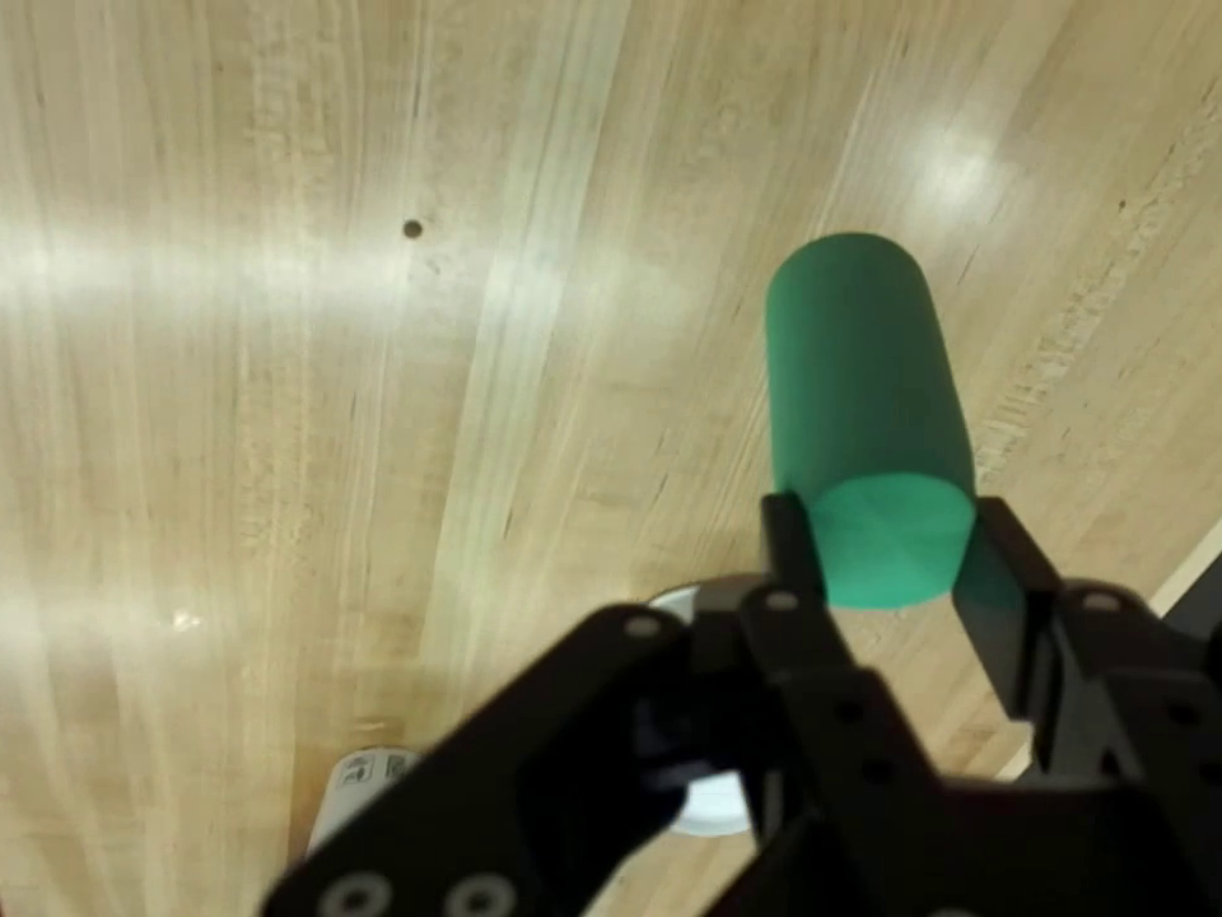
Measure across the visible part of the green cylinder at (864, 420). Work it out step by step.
True size ≈ 3.6 cm
Edges: (771, 440), (958, 402)
Size in pixels = √((958 - 771)² + (440 - 402)²) = 191 px
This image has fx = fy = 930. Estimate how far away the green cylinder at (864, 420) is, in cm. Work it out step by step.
Distance = focal length · true size / size in pixels = 930 · 3.6 / 191 = 17.5 cm
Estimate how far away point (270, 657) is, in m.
0.45
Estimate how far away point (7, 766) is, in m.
0.47
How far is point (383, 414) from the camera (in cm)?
36.8
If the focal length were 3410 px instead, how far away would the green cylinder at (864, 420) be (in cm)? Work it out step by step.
Distance = focal length · true size / size in pixels = 3410 · 3.6 / 191 = 64.3 cm
